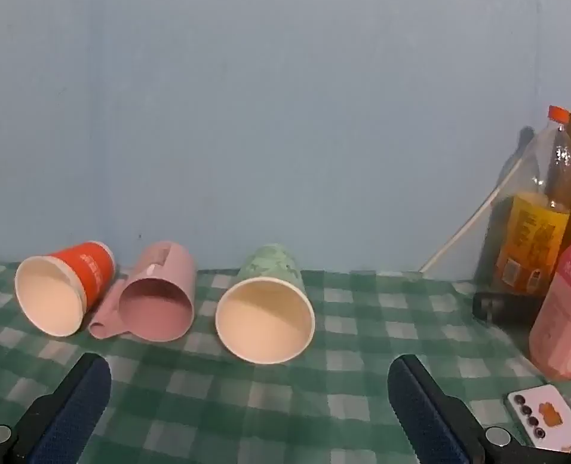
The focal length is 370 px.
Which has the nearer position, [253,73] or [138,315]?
[138,315]

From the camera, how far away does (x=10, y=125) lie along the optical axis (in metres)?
0.38

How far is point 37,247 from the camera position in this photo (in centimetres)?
44.6

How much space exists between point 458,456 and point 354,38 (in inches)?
16.20

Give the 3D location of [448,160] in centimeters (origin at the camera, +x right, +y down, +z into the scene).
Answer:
(20.9, -9.3, 43.4)

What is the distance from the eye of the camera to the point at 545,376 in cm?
30.6

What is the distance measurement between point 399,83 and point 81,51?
37.7 centimetres

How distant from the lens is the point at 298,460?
22.8 cm

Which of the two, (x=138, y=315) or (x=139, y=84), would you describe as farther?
(x=139, y=84)

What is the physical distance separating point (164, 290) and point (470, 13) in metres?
0.50

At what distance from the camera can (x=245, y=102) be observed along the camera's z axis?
397mm

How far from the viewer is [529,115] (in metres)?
0.41

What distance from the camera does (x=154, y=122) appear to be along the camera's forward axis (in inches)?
15.68

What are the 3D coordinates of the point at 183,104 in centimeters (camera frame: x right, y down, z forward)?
(-11.4, -14.7, 39.3)

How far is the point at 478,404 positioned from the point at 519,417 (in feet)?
0.15

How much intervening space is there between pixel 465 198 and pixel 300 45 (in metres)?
0.28

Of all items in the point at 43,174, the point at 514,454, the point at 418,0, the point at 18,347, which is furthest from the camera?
the point at 43,174

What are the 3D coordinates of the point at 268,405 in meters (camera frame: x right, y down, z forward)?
(-0.012, 0.140, 0.277)

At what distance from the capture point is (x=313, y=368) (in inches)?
12.76

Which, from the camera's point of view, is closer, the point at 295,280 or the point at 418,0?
the point at 295,280

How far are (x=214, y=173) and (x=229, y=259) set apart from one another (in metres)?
0.12

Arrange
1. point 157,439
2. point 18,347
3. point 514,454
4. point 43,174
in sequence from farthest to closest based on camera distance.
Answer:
point 43,174 > point 18,347 > point 157,439 > point 514,454

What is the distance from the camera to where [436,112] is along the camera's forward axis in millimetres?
410
